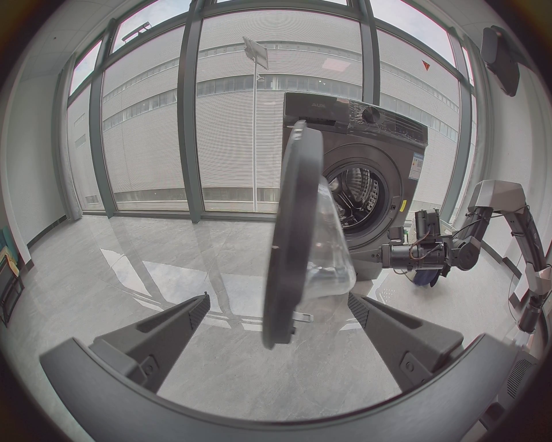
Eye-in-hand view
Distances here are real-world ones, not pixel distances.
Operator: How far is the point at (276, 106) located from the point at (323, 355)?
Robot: 150.5 centimetres
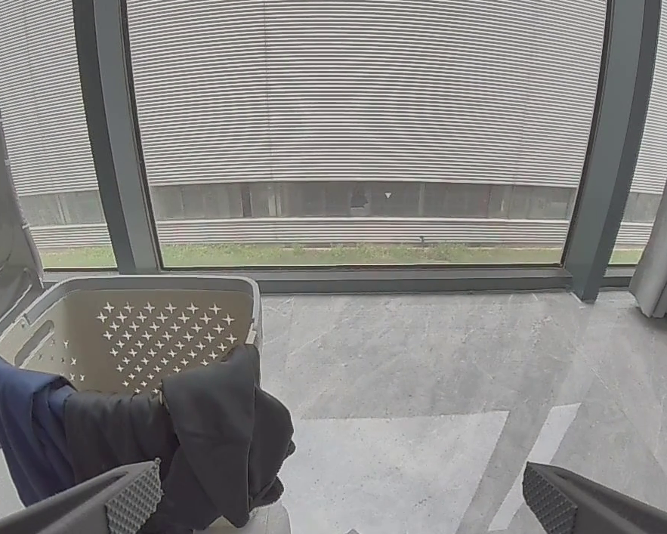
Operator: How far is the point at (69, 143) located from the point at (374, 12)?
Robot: 98.7 centimetres
